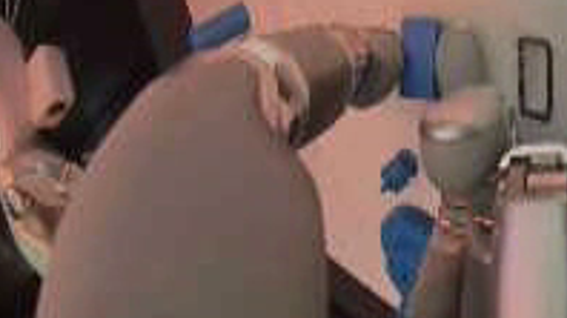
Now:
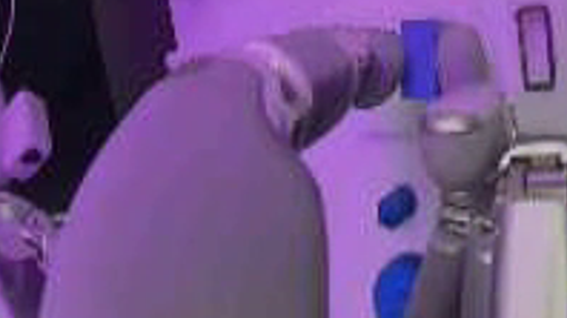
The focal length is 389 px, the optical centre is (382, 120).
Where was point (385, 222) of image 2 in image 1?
[389, 187]
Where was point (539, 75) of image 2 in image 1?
[537, 104]
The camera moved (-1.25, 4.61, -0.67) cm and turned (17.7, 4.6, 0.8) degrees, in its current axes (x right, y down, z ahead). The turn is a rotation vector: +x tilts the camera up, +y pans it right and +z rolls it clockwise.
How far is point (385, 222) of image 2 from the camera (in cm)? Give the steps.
In image 1: (389, 187)
Lens distortion: too large to triangulate
Depth by eye ≈ 18.1 cm
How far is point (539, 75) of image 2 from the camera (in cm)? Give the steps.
In image 1: (537, 104)
Lens distortion: too large to triangulate
Depth by eye ≈ 12.9 cm
